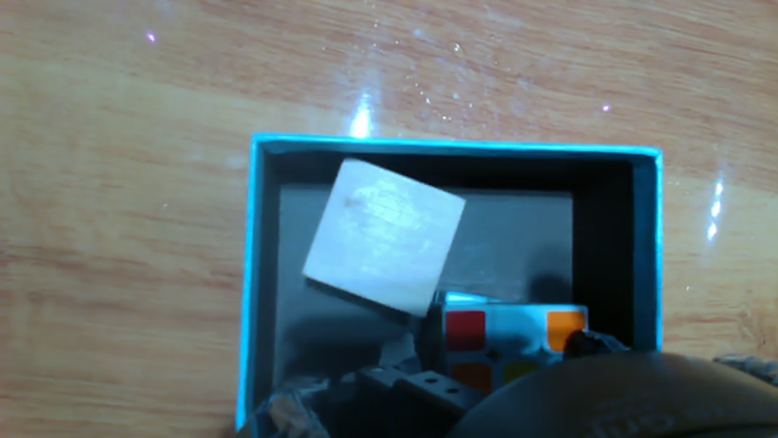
**In this image, is the plain pale cube at (390, 219) narrower than 3.7 inches? Answer yes or no.**
yes

